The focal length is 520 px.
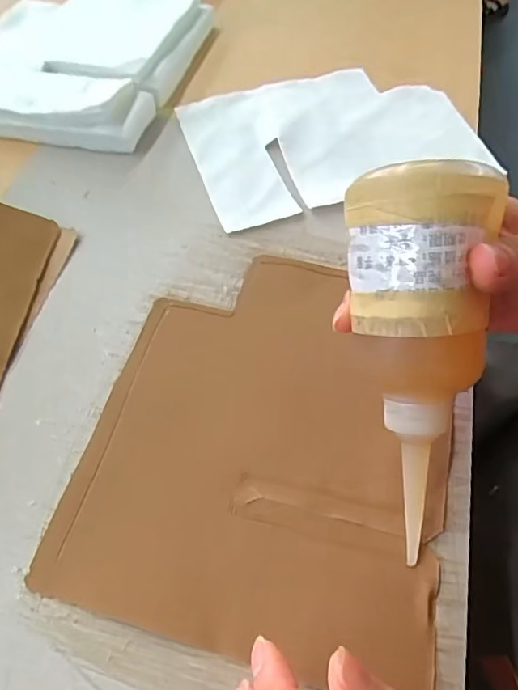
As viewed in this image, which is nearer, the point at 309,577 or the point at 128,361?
the point at 309,577

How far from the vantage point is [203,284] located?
358 mm

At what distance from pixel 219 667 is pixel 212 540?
0.056m

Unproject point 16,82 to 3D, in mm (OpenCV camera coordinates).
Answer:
(-216, -233, 463)

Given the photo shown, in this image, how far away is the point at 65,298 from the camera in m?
0.352

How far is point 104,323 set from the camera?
0.340 meters

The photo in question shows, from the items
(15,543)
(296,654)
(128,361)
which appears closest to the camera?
(296,654)

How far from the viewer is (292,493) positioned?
27.1cm

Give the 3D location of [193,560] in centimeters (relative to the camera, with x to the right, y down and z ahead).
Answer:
(-3.2, 10.7, 25.2)

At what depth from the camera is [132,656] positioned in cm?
22.8

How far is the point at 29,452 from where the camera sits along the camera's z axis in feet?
0.942

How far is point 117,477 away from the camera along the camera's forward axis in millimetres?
274

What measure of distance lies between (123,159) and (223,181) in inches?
3.48

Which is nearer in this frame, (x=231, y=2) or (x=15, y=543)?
(x=15, y=543)

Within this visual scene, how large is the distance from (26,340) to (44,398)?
0.046m

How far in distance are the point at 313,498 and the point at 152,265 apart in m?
0.197

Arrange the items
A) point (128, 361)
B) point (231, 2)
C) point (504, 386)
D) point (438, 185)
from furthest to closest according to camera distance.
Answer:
1. point (231, 2)
2. point (504, 386)
3. point (128, 361)
4. point (438, 185)

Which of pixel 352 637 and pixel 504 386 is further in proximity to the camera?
pixel 504 386

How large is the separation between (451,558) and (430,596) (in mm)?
22

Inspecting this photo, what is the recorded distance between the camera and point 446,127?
1.474 ft

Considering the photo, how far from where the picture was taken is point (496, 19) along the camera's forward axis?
2.029 meters

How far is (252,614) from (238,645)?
0.015m

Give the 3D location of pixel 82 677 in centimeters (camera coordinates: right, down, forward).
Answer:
(-7.9, 14.9, 22.3)
